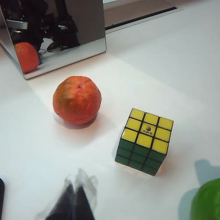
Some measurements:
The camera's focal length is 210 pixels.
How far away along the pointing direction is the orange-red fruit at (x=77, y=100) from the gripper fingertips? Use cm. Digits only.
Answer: 19.4
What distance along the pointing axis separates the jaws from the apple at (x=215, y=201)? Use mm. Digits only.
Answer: 88
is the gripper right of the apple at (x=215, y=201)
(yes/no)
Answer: no
